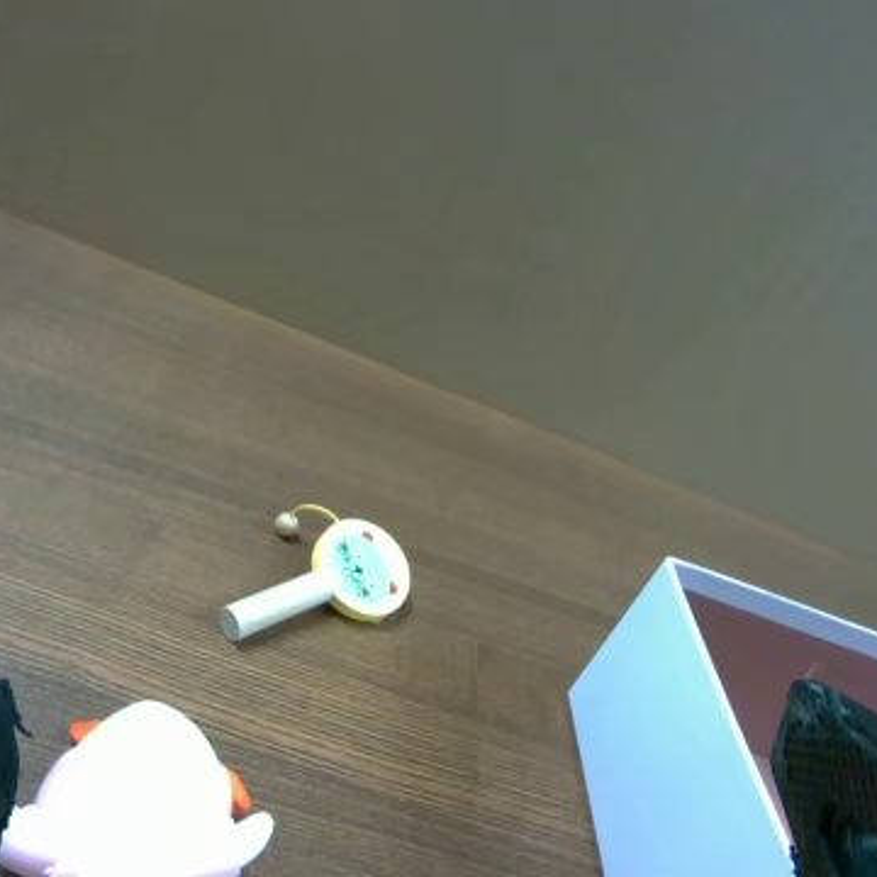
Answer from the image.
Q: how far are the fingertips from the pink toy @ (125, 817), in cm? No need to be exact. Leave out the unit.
15
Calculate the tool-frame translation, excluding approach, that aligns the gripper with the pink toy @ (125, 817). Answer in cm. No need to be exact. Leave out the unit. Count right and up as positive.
(-7, -11)
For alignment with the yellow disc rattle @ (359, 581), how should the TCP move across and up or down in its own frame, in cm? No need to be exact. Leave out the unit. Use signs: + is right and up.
(-2, -15)
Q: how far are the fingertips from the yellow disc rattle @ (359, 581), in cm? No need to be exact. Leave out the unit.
27
